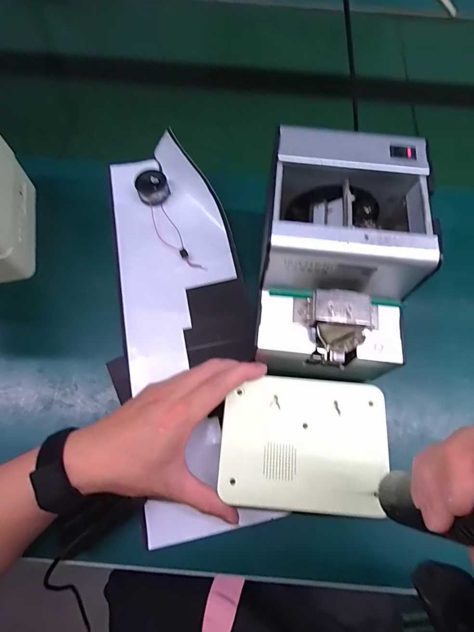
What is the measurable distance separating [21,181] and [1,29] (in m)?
0.50

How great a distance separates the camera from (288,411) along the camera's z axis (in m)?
0.30

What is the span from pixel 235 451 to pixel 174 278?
0.20 meters

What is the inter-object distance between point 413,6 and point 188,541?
881 millimetres

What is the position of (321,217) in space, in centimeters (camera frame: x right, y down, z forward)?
(7.2, -8.4, 29.3)

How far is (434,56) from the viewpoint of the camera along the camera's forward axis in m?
0.61

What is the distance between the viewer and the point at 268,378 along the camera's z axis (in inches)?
12.20

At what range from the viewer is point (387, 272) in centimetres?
29.7

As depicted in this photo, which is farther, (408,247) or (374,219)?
(374,219)

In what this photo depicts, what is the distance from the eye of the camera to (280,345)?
29.1 centimetres

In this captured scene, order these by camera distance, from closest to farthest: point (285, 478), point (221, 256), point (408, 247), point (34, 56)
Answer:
point (408, 247) < point (285, 478) < point (221, 256) < point (34, 56)

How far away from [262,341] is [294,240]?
0.09m

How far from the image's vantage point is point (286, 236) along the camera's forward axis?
25.2 cm

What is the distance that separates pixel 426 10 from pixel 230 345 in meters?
0.70

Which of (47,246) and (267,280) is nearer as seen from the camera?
(267,280)

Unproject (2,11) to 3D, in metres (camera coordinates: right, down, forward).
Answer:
(-0.434, -0.564, 0.640)

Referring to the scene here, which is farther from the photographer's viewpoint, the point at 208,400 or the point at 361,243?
the point at 208,400

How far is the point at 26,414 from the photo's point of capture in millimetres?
344

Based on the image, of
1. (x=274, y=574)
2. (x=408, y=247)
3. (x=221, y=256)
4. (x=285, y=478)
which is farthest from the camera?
(x=221, y=256)

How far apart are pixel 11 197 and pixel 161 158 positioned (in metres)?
0.18

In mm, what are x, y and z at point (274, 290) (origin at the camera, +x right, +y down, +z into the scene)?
(33, -23, 305)

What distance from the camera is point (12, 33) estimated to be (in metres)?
0.66

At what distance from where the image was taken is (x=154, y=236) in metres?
0.41
